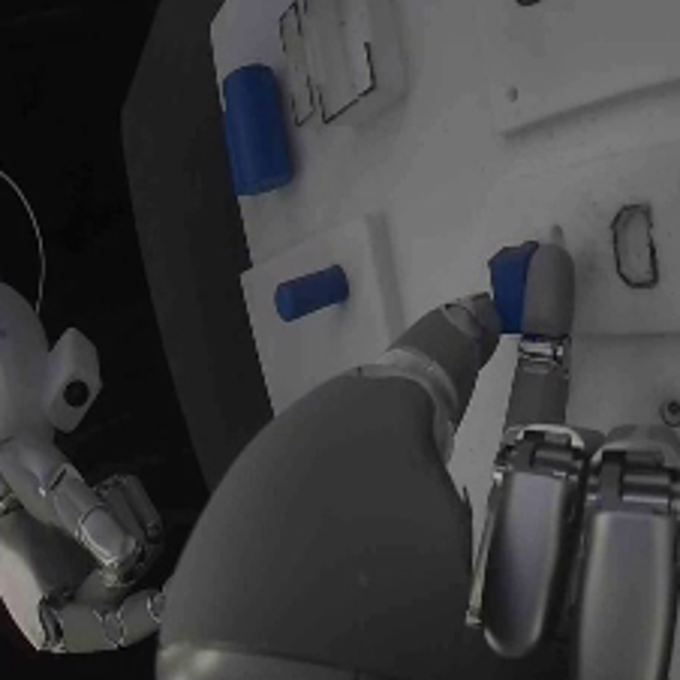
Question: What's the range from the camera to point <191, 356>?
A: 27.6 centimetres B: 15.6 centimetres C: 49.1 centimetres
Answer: C: 49.1 centimetres

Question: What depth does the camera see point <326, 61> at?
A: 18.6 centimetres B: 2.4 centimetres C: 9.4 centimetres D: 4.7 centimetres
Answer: A: 18.6 centimetres

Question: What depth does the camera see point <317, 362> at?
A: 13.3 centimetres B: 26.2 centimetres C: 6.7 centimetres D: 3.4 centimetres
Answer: B: 26.2 centimetres

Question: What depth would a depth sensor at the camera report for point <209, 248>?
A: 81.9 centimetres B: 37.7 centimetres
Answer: B: 37.7 centimetres

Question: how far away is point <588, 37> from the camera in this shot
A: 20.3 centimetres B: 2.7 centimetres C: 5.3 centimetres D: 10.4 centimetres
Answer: D: 10.4 centimetres

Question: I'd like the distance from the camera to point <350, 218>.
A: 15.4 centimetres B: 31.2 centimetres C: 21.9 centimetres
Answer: C: 21.9 centimetres

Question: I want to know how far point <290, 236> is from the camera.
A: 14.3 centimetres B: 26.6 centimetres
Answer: B: 26.6 centimetres

